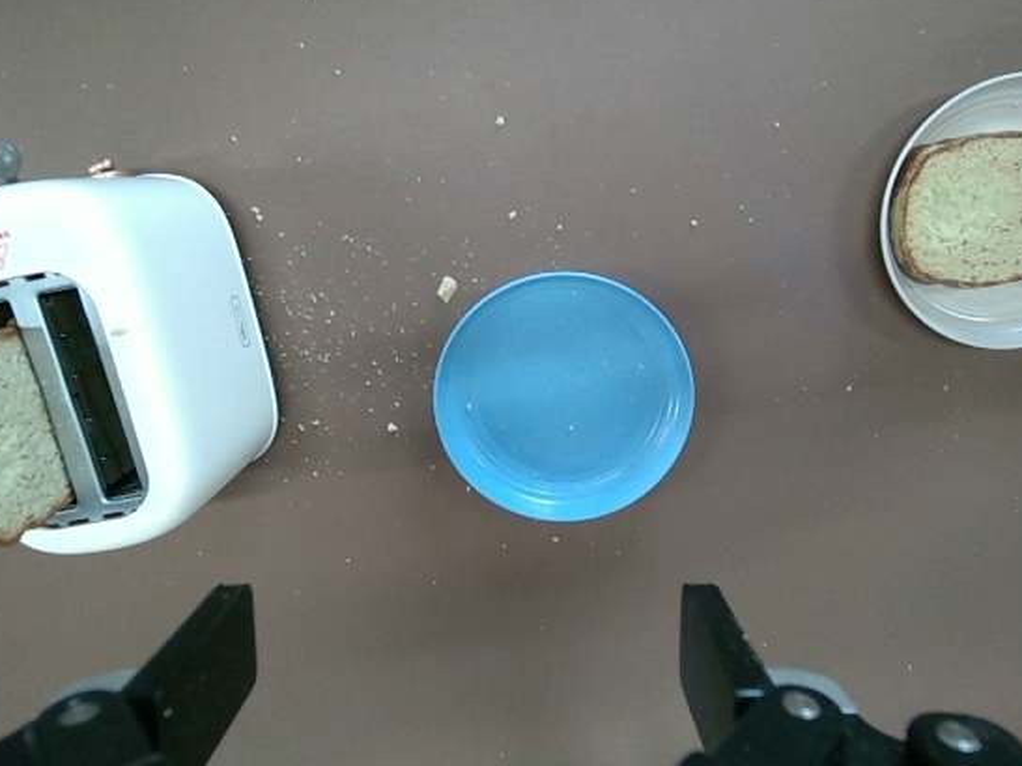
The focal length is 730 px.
If someone slid the slice over to the blue plate at [567, 372], would it travel up or down in the frame?
a) up
b) down
b)
Which side is the blue plate at [567, 372] on compared to the toaster in the image, right or left?
a) left
b) right
b)
Seen in the photo, is the blue plate at [567, 372] positioned left or right of the slice?
a) right
b) left
b)
